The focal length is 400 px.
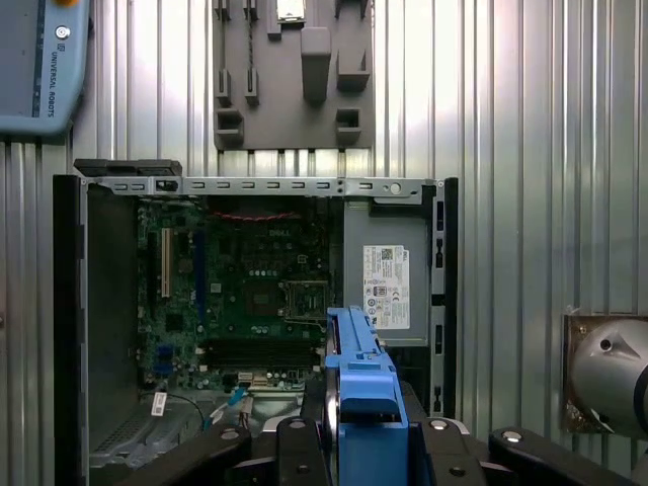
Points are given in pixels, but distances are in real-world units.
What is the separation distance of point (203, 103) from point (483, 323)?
474 millimetres

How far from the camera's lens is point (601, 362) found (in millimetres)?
495

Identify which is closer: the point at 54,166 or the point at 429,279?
the point at 429,279

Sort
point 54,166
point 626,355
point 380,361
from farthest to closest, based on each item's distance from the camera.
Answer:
point 54,166 → point 626,355 → point 380,361

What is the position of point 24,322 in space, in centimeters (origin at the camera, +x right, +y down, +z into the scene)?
(-39.6, 9.8, 52.3)

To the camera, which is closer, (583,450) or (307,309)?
(307,309)

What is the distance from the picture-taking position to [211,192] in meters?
0.35

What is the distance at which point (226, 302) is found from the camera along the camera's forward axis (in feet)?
1.67

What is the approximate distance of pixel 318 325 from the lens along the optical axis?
0.51 m

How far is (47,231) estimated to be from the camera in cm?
52.2

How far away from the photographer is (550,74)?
21.08 inches

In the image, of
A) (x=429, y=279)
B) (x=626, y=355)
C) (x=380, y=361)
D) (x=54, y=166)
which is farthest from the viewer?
(x=54, y=166)

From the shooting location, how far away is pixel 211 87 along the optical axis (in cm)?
52.5

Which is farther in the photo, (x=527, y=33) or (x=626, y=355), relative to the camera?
(x=527, y=33)

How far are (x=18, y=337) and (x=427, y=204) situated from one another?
21.51 inches

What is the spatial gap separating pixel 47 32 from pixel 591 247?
2.466 ft

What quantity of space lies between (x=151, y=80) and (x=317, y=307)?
369 mm

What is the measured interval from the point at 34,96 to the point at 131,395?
38.7 centimetres

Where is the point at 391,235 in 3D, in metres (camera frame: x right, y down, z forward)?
(0.062, -0.012, 0.371)

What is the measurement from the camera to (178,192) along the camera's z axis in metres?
0.35

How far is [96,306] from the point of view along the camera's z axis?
382 millimetres

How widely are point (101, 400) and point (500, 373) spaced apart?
0.48 metres

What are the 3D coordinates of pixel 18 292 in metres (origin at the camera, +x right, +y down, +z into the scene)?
(-0.403, 0.057, 0.522)
